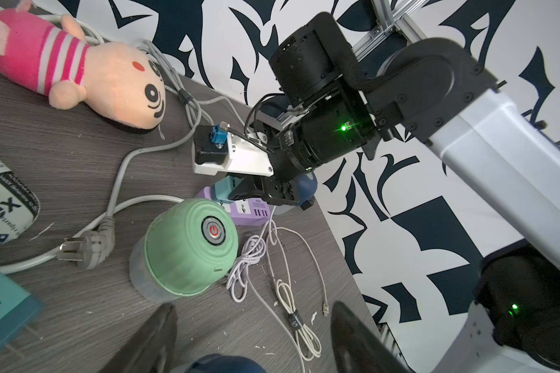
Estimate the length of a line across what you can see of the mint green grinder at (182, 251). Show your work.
Actual size: about 12.5 cm
Edges: (134, 287), (230, 217)
Size in the image = sqrt((230 - 134)^2 + (287 - 217)^2) = 119 px
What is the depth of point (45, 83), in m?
0.234
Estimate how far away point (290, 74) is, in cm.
20.8
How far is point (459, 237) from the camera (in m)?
0.568
